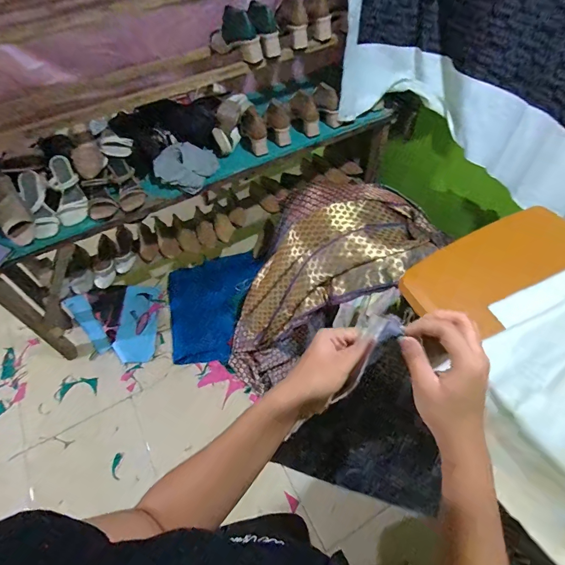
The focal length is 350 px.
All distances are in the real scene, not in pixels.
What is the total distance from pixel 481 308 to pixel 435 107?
887 mm

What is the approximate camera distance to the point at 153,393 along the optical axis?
1.424 metres

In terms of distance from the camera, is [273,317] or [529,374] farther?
[273,317]

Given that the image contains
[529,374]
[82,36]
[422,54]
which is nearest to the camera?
[529,374]

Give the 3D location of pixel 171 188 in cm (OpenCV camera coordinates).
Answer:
(-36.9, -31.0, 116.7)

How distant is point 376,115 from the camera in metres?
1.401

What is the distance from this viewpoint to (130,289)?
1698mm

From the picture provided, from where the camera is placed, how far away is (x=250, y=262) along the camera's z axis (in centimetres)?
171.6

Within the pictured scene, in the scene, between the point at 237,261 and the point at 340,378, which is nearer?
the point at 340,378

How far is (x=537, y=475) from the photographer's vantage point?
57.1 cm

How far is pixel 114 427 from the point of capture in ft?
4.479

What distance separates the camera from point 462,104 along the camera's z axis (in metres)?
1.161

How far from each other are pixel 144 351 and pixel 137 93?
3.276ft

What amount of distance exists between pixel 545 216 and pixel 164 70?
4.061ft

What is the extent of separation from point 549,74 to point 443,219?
609mm

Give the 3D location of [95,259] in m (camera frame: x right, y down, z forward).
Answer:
(-0.788, -0.095, 1.483)

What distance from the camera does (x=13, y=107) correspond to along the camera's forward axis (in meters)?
1.052

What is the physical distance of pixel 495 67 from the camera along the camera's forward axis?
1.019 metres

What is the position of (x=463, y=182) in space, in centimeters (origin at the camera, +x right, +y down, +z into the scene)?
(71.3, -39.1, 136.2)

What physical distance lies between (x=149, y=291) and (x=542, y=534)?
160.6cm

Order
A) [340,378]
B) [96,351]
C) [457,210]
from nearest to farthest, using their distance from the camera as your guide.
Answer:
1. [340,378]
2. [457,210]
3. [96,351]

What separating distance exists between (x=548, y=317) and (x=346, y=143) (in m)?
1.392
